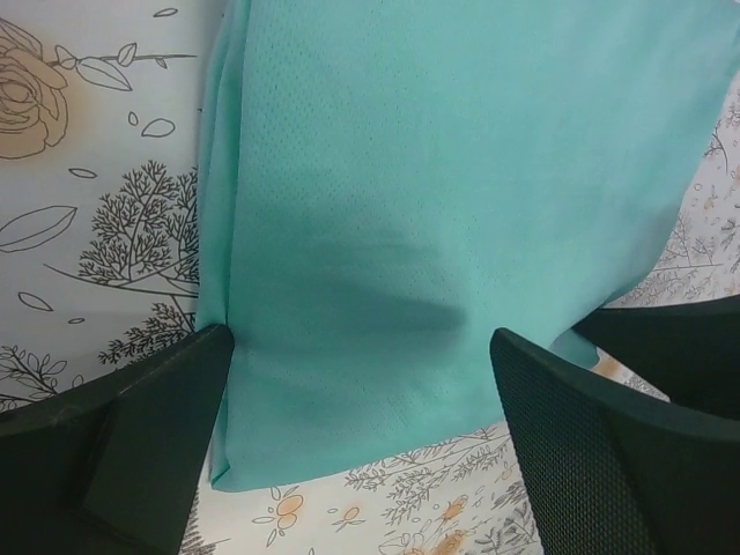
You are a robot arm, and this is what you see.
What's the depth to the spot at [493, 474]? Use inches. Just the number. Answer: 11.8
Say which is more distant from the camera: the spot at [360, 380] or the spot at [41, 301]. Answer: spot at [360, 380]
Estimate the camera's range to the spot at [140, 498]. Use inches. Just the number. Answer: 3.6
